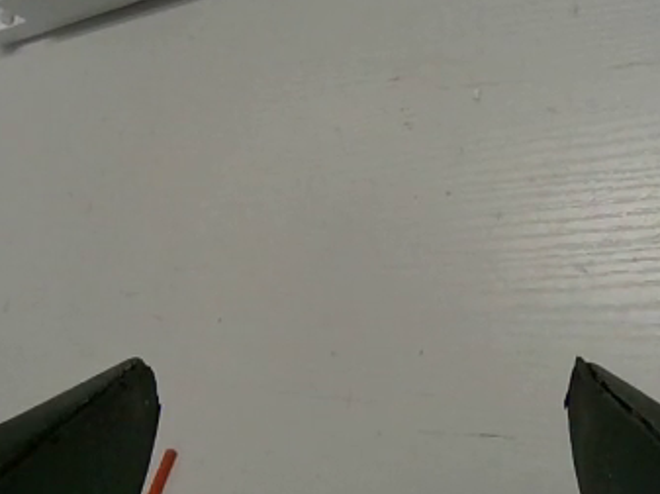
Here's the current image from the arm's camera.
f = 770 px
Give the depth of the spot at pixel [404, 216] relative to the camera. Roughly is fine.
30 cm
Give the depth of the spot at pixel [24, 328] relative to the camera. Roughly is fine.
43 cm
Give the depth of the spot at pixel [341, 459] relative to the camera. Roughly is fine.
30 cm
Give the depth of the spot at pixel [496, 444] relative to the camera. Roughly is fine.
26 cm
Give the depth of the spot at pixel [551, 208] relative to the camera. Roughly is fine.
27 cm
Give the depth of the spot at pixel [412, 444] relative to the camera. Roughly is fine.
28 cm
